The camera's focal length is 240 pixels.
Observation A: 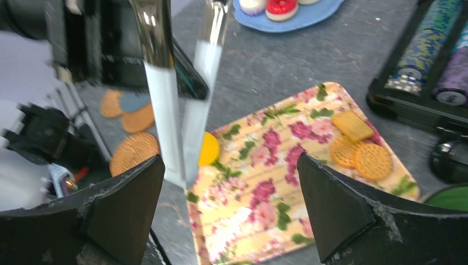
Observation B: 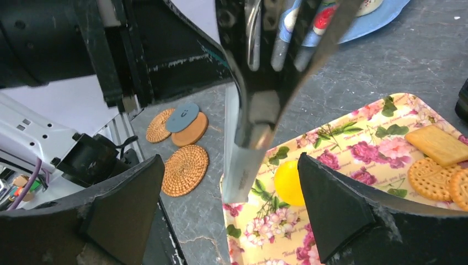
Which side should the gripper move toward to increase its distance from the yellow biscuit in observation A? left
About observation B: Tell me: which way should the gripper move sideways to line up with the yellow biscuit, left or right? right
